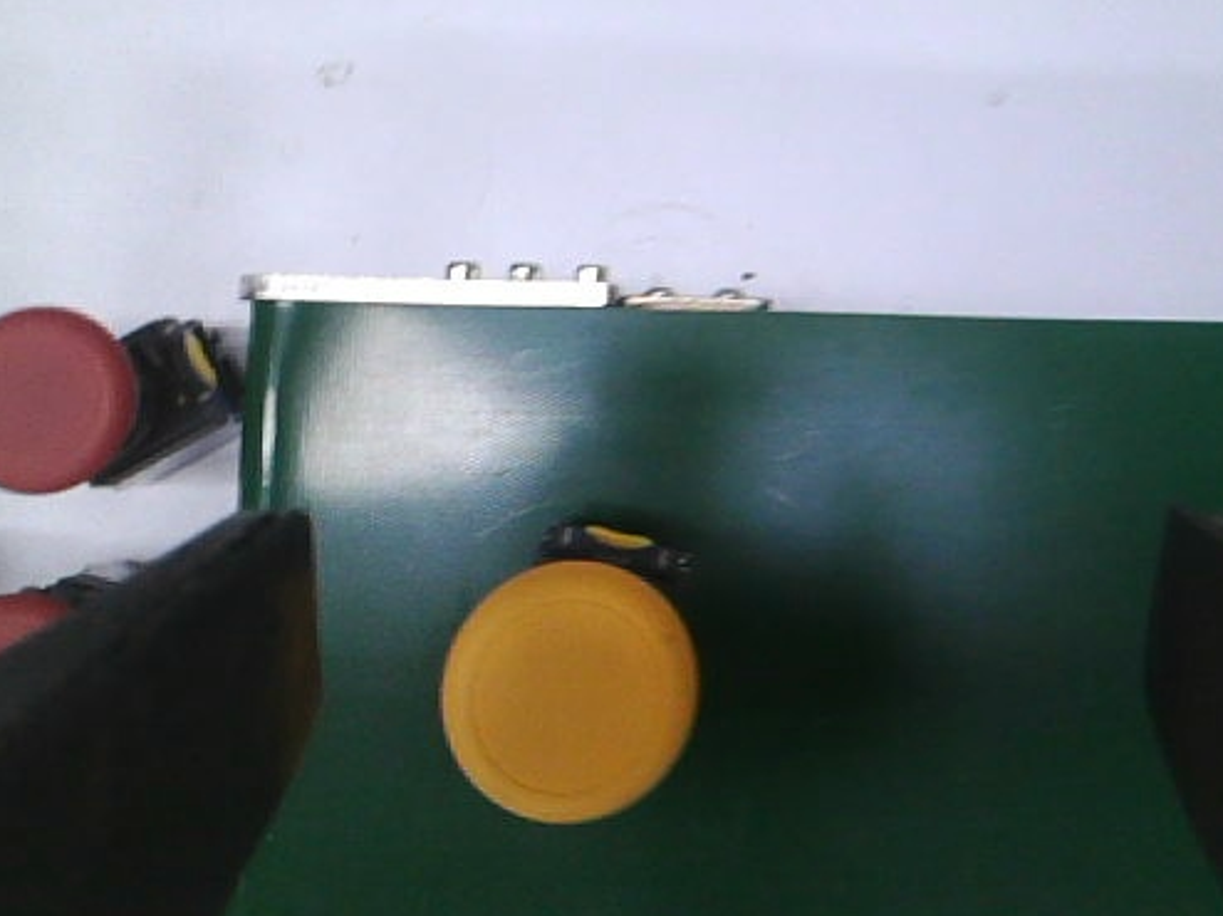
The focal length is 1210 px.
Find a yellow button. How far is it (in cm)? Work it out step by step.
Location: (573, 667)
Edges: (569, 563), (569, 823)
Span in pixels = 823 − 563 = 260 px
True span ≈ 3.9 cm
Distance = focal length × true span / span in pixels = 1210 × 3.9 / 260 = 18.1 cm
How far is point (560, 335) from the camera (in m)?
0.257
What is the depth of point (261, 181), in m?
0.318
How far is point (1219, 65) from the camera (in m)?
0.329
